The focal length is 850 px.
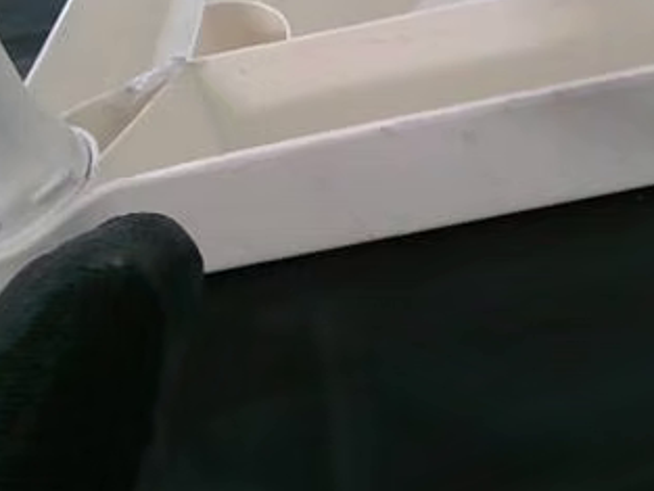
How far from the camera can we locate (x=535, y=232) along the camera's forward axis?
18.9 centimetres

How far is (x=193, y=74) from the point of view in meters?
0.208

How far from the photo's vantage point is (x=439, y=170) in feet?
0.592

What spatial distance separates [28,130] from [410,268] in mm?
85

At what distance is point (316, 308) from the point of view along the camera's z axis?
19.1cm

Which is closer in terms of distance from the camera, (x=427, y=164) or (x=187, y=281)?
(x=187, y=281)

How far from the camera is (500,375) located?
0.556 ft

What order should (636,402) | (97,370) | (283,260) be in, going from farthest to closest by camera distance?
(283,260), (636,402), (97,370)

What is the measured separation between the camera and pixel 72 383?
0.073m

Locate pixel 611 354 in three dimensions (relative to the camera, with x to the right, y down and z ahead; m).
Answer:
(0.055, 0.021, 0.165)

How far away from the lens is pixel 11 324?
7.6cm

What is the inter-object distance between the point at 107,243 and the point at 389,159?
9.6 cm

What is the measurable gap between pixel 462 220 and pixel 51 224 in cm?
8.7

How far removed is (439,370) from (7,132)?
0.323 feet

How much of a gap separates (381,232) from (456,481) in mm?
58

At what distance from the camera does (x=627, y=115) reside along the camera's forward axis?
0.169 m

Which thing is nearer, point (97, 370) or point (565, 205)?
point (97, 370)

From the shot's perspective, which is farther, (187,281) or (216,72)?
(216,72)

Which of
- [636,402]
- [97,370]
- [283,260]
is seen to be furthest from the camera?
[283,260]

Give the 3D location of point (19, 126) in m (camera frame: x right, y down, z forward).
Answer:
(-0.062, -0.024, 0.175)

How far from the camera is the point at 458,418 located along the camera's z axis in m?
0.166

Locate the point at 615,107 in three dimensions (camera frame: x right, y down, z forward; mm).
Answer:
(59, -28, 167)

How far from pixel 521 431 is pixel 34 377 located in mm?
110
